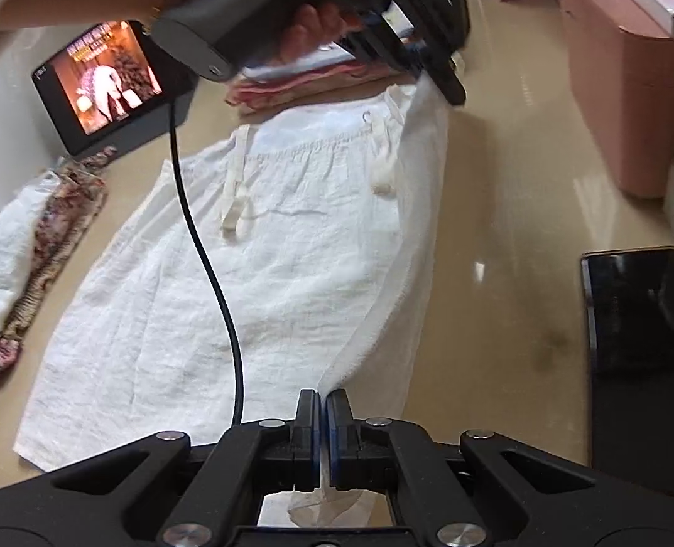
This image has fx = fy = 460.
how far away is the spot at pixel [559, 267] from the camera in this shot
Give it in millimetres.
284 millimetres.
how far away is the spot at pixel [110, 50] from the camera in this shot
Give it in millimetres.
662 millimetres.
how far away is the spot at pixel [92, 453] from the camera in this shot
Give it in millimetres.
329 millimetres.
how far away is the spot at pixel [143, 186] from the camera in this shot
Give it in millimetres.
562 millimetres.
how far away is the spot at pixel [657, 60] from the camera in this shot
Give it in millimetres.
197 millimetres.
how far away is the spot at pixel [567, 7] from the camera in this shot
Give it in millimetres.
300 millimetres.
